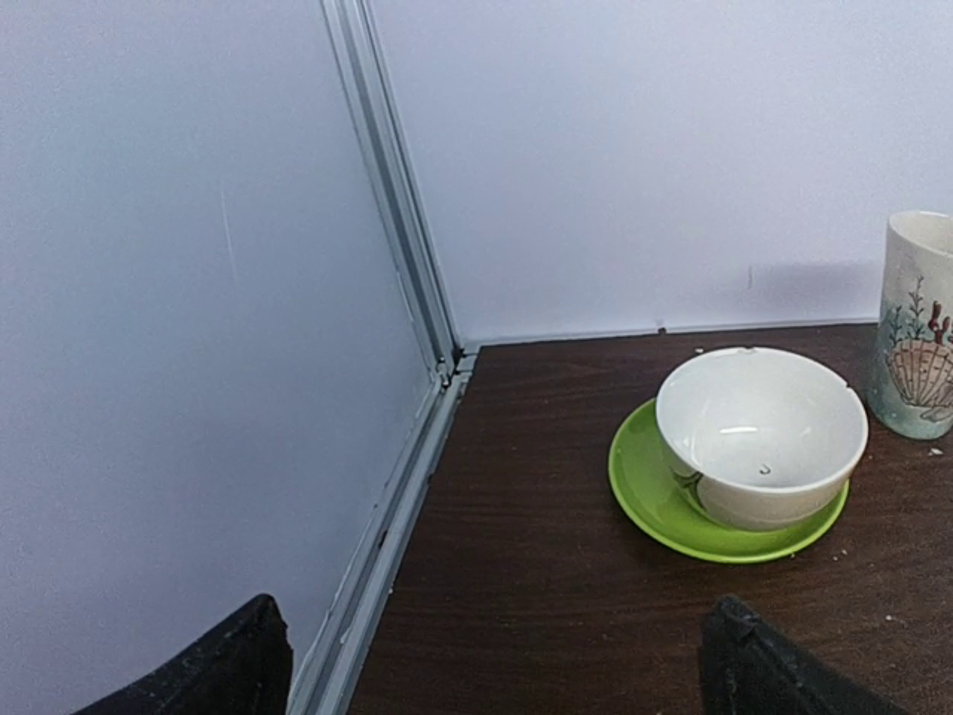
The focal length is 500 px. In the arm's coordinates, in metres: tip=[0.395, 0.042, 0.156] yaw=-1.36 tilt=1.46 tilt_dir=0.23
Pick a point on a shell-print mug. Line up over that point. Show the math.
Shell-print mug: pixel (912, 371)
Going straight down, the gripper lands: below the picture
Offset right in the picture ~ 0.259 m
Offset up in the picture ~ 0.159 m
Picture right, in the arm's axes = (cos(yaw), sin(yaw)) = (cos(-1.36), sin(-1.36)) = (0.209, -0.978)
Picture up, in the arm's axes = (-sin(yaw), cos(yaw)) = (0.978, 0.209)
Move = offset right * picture right + offset up * picture up = 0.259 * (0.209, -0.978) + 0.159 * (0.978, 0.209) = (0.210, -0.220) m
Goal = tip + move = (0.395, 0.042) + (0.210, -0.220) = (0.605, -0.178) m
Distance to move = sqrt(0.210**2 + (-0.220)**2) = 0.304 m
Lined up before moving (within 0.02 m)? 0.304 >= 0.02, so no
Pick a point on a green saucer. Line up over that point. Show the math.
Green saucer: pixel (644, 484)
Going straight down, the gripper lands: below the picture
Offset right in the picture ~ 0.067 m
Offset up in the picture ~ 0.156 m
Picture right, in the arm's axes = (cos(yaw), sin(yaw)) = (cos(-1.36), sin(-1.36)) = (0.209, -0.978)
Picture up, in the arm's axes = (-sin(yaw), cos(yaw)) = (0.978, 0.209)
Move = offset right * picture right + offset up * picture up = 0.067 * (0.209, -0.978) + 0.156 * (0.978, 0.209) = (0.167, -0.033) m
Goal = tip + move = (0.395, 0.042) + (0.167, -0.033) = (0.562, 0.009) m
Distance to move = sqrt(0.167**2 + (-0.033)**2) = 0.170 m
Lined up before moving (within 0.02 m)? 0.170 >= 0.02, so no
